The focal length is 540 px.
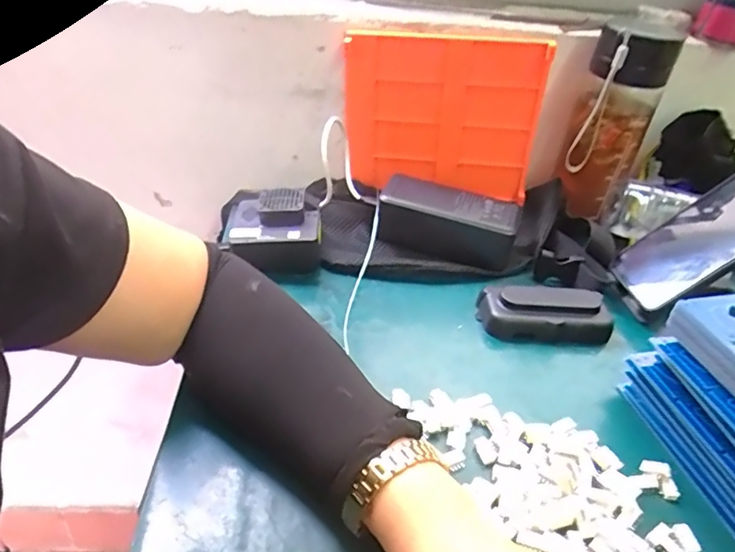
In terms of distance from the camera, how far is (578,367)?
1.414ft

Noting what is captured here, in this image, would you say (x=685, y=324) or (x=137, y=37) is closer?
(x=685, y=324)

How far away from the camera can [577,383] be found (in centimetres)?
42.0

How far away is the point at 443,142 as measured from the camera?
57.3cm

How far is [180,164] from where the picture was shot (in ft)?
1.91

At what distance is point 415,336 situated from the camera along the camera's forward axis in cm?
44.3

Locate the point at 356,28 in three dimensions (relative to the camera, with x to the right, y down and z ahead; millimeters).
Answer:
(-11, -237, 516)

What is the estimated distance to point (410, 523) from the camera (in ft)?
0.81

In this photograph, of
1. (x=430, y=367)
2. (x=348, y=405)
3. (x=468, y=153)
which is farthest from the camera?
(x=468, y=153)

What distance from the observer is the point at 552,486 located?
330 millimetres

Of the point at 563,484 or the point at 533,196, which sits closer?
the point at 563,484

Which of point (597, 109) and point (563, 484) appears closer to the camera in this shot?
point (563, 484)

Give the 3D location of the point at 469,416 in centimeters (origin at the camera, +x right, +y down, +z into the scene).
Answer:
(7.0, 9.6, 37.1)

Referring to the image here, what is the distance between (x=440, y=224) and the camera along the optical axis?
1.693ft

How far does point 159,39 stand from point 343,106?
0.612ft

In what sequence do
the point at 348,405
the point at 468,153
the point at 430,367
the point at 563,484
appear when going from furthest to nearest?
the point at 468,153 → the point at 430,367 → the point at 563,484 → the point at 348,405

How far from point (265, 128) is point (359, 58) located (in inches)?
4.73

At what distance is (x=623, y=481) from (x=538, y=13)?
48.4 cm

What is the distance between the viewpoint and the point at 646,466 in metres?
0.35

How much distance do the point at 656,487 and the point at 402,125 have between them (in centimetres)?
39.7

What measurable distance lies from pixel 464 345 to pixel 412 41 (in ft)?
0.97

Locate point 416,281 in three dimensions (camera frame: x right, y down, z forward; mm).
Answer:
(45, 5, 503)

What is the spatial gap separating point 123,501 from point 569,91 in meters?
0.99
